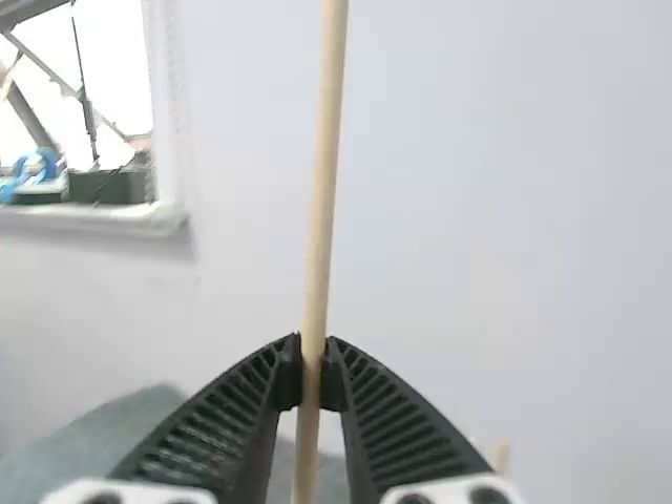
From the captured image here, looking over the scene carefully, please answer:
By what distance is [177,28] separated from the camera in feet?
1.81

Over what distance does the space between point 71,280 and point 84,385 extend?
0.20 meters

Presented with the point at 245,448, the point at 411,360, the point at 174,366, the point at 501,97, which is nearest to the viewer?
the point at 245,448

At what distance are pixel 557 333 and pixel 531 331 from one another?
0.02m

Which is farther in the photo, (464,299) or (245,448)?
(464,299)

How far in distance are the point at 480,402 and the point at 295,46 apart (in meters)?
0.38

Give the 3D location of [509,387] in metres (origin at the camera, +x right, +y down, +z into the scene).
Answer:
(0.160, 0.126, 0.431)

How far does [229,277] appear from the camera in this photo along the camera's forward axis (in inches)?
23.56

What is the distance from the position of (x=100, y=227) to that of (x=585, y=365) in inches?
24.87

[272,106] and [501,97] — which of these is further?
[272,106]

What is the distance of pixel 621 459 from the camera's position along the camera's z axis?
1.280ft

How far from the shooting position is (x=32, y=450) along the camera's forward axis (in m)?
0.60

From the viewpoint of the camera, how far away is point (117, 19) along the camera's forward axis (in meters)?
0.77

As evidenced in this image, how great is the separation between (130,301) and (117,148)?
0.28 meters

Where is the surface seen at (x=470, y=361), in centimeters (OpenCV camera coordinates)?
(13.0, 10.6, 44.6)

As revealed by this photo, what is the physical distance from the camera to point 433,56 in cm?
40.1

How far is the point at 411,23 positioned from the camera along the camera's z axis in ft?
1.33

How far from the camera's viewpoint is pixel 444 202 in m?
0.43

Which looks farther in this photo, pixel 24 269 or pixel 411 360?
pixel 24 269

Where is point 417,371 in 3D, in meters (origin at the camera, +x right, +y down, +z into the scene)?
(0.086, 0.123, 0.480)

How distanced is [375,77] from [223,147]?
0.684 feet

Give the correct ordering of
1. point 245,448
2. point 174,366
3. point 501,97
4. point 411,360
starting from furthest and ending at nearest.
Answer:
1. point 174,366
2. point 411,360
3. point 501,97
4. point 245,448

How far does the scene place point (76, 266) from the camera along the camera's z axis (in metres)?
0.78
